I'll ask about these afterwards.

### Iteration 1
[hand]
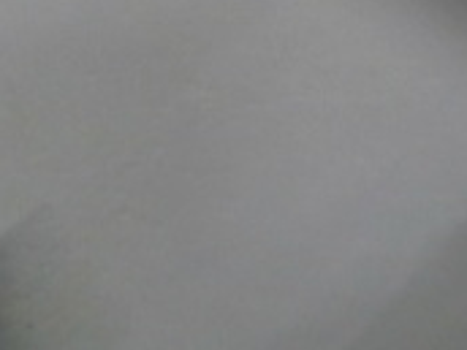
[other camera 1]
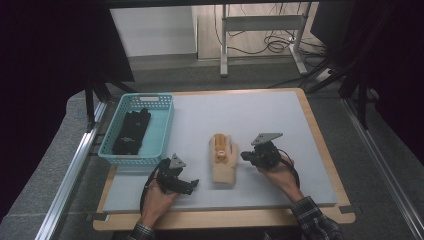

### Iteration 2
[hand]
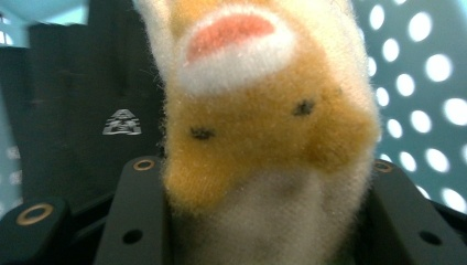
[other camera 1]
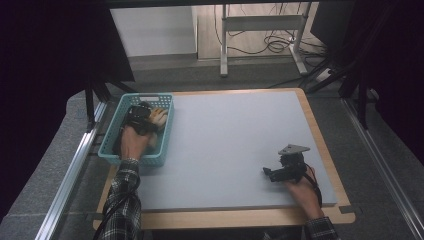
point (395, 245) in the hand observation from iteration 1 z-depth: 0.104 metres
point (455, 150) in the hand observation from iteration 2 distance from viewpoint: 0.079 metres
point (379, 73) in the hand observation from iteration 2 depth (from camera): 0.103 metres
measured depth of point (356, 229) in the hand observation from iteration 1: 0.105 metres
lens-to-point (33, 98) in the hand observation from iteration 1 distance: 0.115 metres
